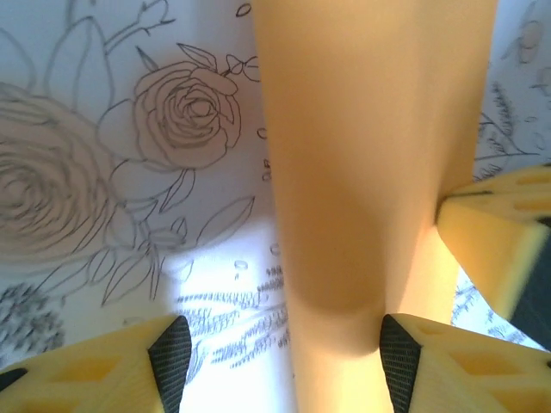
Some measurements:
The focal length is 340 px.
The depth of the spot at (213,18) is 77 mm.
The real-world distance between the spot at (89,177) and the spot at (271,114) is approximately 48 mm.
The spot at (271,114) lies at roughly 91 mm from the camera.
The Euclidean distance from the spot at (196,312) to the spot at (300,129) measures 63 mm.
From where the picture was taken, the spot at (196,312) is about 103 mm away.
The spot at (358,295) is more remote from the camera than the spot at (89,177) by 36 mm.
